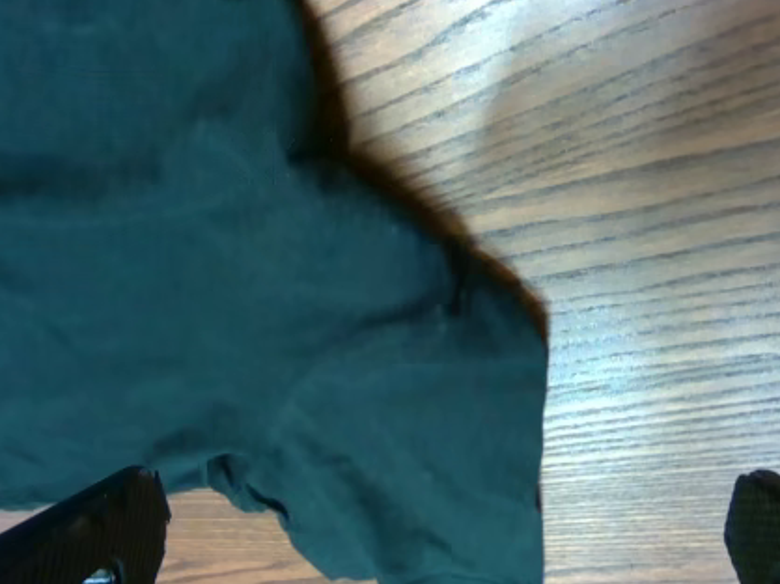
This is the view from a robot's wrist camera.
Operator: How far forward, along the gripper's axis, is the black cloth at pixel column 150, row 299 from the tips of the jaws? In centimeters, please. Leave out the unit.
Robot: 15.3
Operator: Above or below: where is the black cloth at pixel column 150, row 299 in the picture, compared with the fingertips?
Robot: above
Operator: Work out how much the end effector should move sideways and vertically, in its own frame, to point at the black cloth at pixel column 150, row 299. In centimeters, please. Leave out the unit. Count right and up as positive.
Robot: (-12.4, -4.1)
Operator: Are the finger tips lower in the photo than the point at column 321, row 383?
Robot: yes
